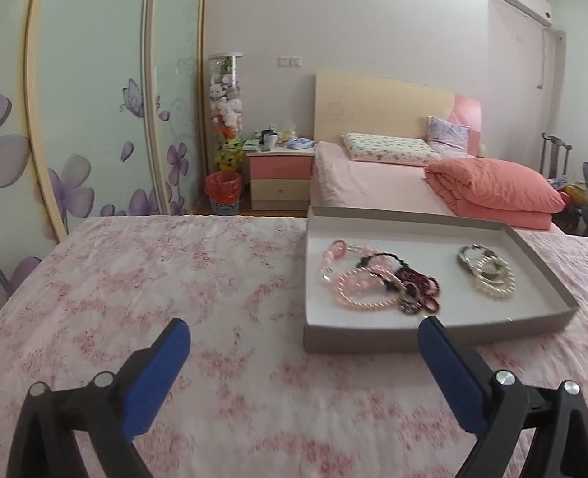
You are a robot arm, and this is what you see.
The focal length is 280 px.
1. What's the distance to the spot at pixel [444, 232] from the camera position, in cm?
37.0
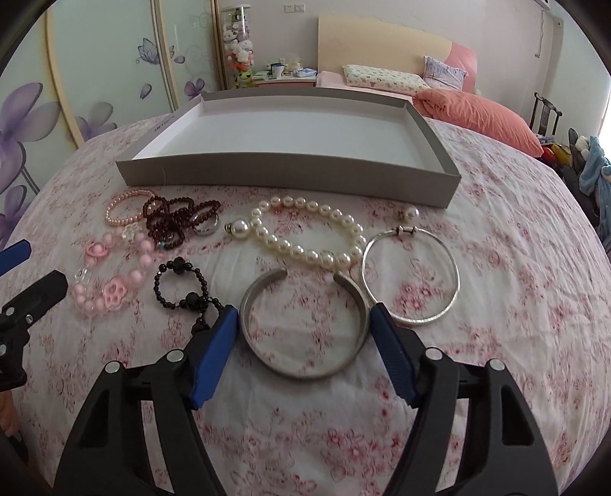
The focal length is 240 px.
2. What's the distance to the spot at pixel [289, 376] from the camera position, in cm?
10.2
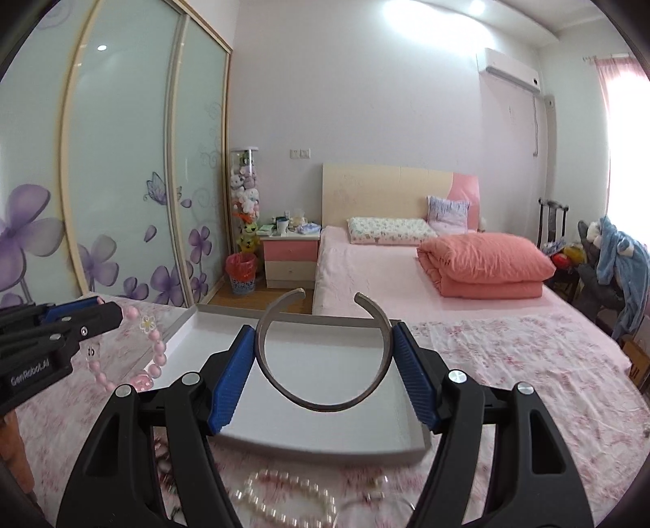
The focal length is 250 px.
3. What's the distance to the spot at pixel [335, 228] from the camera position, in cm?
210.6
